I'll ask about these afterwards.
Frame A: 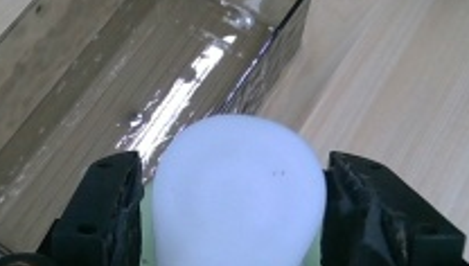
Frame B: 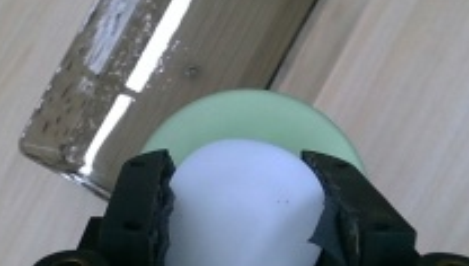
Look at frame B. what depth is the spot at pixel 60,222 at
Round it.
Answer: 44 cm.
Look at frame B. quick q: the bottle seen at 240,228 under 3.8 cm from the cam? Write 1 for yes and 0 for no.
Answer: 0
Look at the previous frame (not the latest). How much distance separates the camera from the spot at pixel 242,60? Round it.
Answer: 39 cm.
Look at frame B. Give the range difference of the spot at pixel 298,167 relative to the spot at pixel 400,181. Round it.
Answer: -32 cm.
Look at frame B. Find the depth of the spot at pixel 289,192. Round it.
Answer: 10 cm.
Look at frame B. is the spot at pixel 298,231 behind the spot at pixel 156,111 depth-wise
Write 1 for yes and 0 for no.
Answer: 0
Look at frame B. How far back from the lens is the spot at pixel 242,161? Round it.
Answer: 11 cm.
